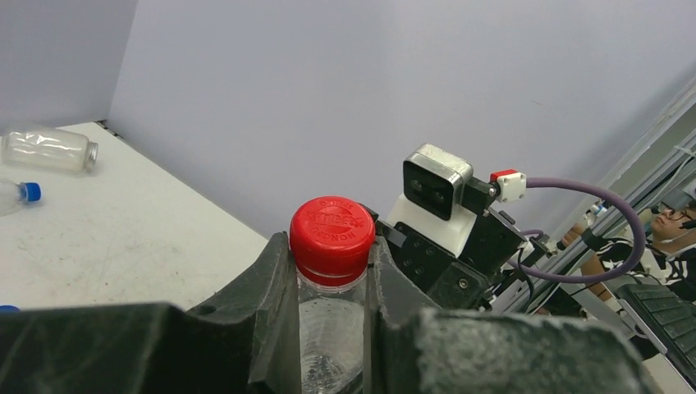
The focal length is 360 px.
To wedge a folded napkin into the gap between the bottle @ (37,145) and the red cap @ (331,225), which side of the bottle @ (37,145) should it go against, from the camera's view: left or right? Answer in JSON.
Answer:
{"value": "right"}
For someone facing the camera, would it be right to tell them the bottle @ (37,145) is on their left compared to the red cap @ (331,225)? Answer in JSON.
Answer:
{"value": "no"}
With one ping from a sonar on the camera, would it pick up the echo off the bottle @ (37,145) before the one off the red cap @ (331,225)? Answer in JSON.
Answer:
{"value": "no"}
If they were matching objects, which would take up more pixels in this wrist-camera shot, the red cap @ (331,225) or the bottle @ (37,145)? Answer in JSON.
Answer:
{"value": "the red cap"}
